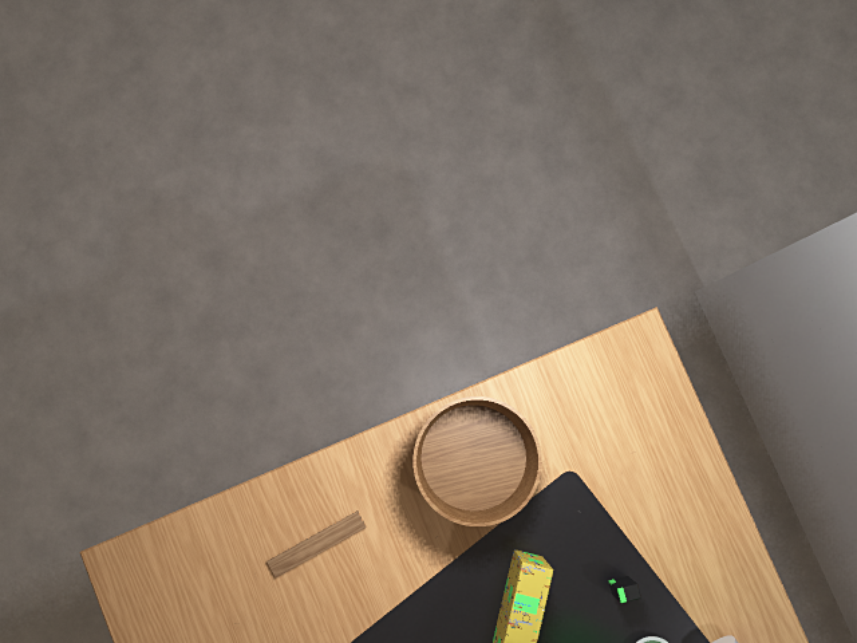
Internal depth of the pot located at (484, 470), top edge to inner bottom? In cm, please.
Approx. 8.5 cm
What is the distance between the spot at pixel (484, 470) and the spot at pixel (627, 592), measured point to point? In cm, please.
Approx. 19.6 cm
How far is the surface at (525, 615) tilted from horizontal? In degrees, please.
Approx. 0°
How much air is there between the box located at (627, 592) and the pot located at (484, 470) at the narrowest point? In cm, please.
Approx. 13.4 cm
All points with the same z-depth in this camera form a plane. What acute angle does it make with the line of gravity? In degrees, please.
Approx. 84°
